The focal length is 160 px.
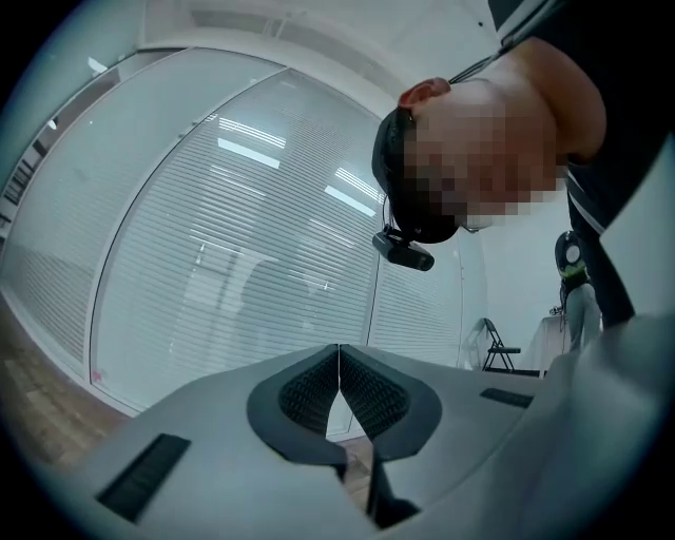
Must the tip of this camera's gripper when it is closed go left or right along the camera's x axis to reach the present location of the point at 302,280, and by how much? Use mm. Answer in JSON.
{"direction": "left", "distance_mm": 135}

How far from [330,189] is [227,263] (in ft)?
1.796

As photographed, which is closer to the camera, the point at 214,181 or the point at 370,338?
the point at 214,181

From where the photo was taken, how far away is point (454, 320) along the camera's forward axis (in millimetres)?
1074

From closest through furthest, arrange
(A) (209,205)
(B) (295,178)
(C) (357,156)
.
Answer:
(A) (209,205) → (B) (295,178) → (C) (357,156)

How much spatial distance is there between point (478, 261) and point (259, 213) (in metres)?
2.383

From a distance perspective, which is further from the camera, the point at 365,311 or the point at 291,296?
the point at 365,311

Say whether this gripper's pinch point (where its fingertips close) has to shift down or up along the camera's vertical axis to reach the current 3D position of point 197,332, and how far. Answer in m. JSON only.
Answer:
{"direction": "down", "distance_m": 0.140}

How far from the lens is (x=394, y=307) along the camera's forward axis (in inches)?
30.35

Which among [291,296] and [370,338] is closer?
[291,296]

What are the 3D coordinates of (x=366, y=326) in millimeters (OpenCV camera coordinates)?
(133, 254, 679)

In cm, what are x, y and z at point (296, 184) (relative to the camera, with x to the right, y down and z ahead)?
(-17.1, -36.8, 62.6)

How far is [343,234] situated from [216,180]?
55.6 centimetres

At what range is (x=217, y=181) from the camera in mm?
462

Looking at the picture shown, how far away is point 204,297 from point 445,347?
1.414m

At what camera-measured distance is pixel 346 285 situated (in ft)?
2.198

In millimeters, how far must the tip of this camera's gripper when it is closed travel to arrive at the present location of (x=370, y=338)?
632

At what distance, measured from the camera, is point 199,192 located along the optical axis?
0.426 m

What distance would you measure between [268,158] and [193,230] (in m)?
0.424

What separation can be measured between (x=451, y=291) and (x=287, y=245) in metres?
1.259

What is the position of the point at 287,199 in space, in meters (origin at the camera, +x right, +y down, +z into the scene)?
(-0.198, -0.280, 0.595)

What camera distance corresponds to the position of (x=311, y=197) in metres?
0.652

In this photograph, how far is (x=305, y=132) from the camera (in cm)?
69.2

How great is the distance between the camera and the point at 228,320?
16.98 inches

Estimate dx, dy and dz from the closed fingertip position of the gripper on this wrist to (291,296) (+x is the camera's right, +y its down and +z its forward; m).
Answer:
(-0.168, 0.044, 0.438)

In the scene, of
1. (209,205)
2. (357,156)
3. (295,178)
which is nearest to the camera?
(209,205)

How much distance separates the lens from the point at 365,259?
0.739 metres
